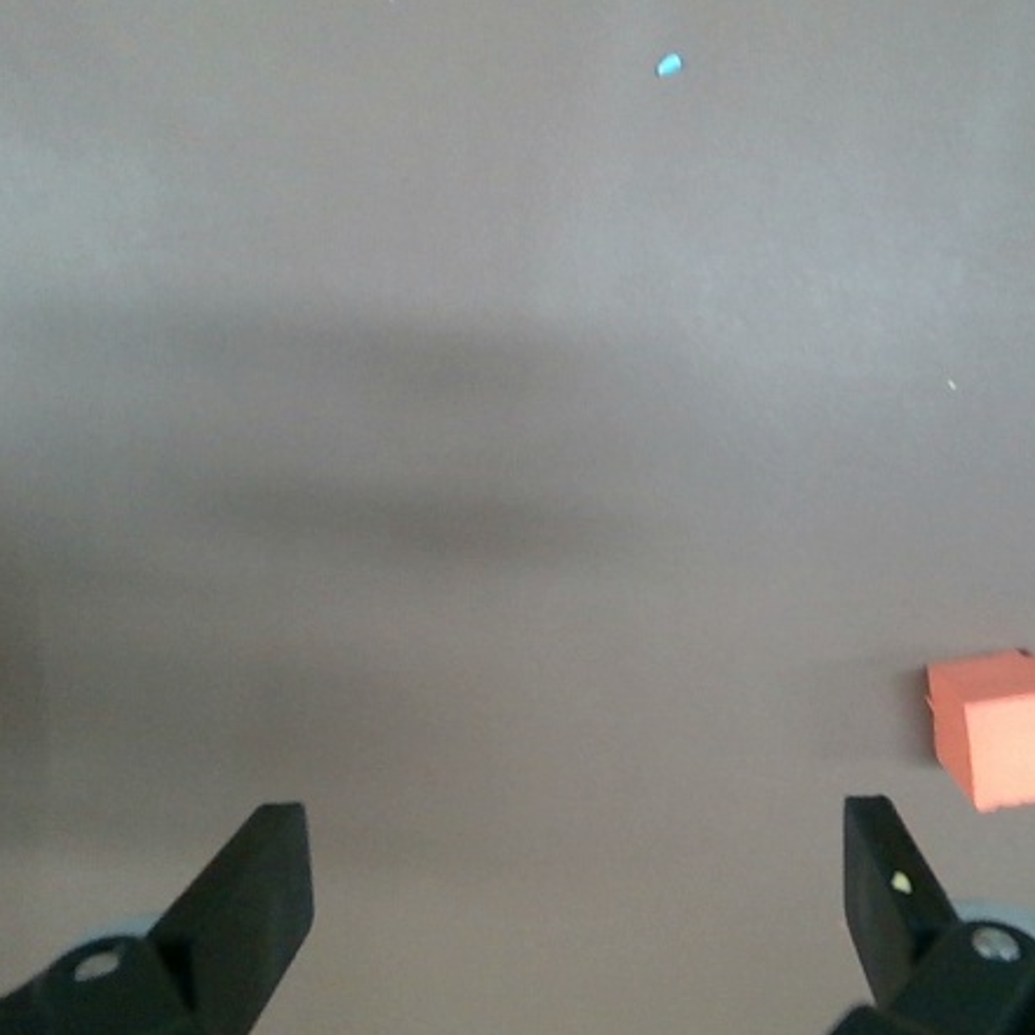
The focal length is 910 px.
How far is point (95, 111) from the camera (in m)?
0.454
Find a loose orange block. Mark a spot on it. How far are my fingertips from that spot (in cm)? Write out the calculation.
Where the fingertips would meet: at (579, 810), depth ≈ 16.4 cm
Loose orange block: at (1010, 731), depth ≈ 45.8 cm
Forward = object depth - fingertip depth = 45.8 - 16.4 = 29.4 cm
Right of the fingertips ≈ 19.9 cm
Down from the fingertips ≈ 6.7 cm
Total distance = √(forward² + right² + down²) = √(29.4² + 19.9² + 6.7²) = 36.1 cm
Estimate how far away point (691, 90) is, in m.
0.455
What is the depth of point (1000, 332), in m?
0.479
